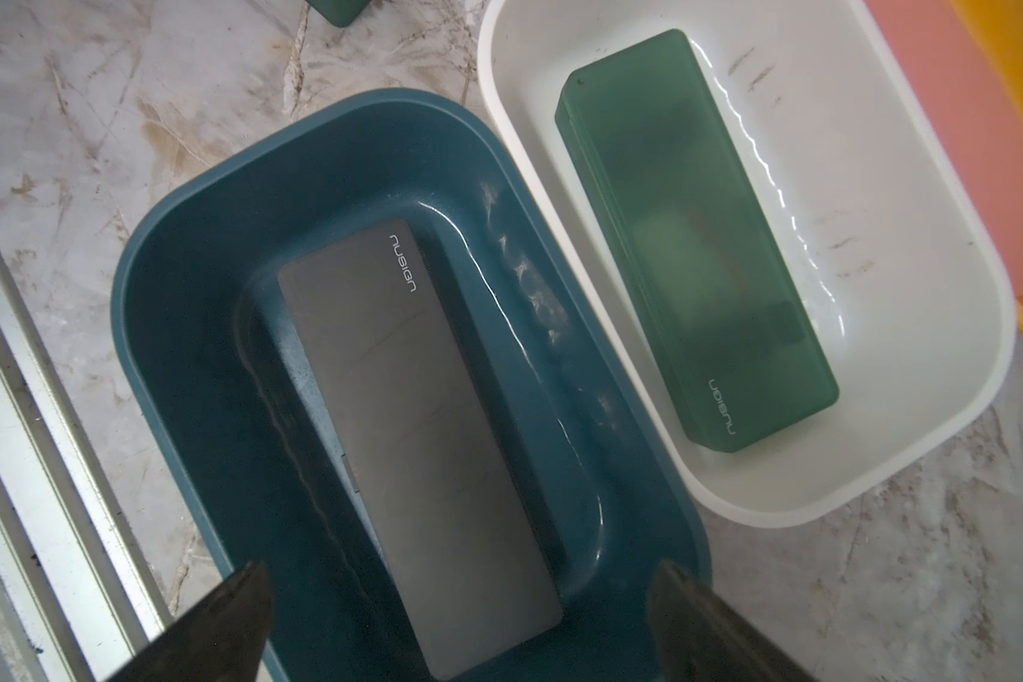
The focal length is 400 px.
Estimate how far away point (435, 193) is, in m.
0.215
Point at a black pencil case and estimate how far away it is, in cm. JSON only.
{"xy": [424, 448], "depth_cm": 19.2}
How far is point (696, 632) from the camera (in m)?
0.081
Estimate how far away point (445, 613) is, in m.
0.188
